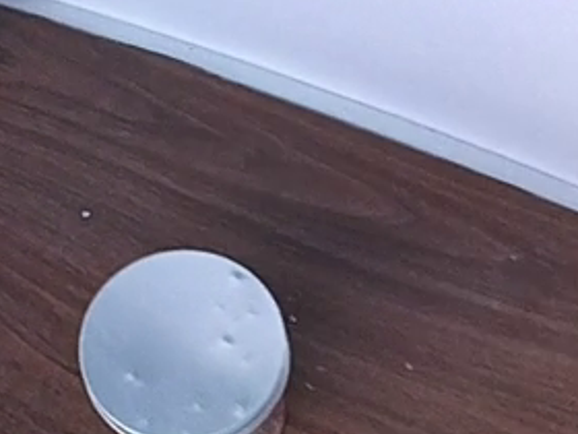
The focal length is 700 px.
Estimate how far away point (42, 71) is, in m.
0.482
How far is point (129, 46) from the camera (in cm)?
49.8
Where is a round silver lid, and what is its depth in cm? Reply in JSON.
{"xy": [184, 342], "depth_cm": 27.5}
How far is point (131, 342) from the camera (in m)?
0.273
